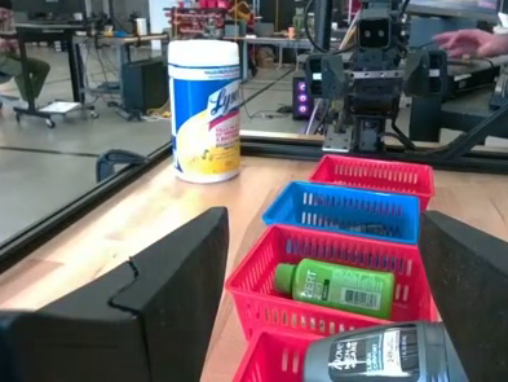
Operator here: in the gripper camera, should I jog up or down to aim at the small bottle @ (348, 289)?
down
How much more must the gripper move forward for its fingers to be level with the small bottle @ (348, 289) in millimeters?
182
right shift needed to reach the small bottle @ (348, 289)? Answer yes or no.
yes
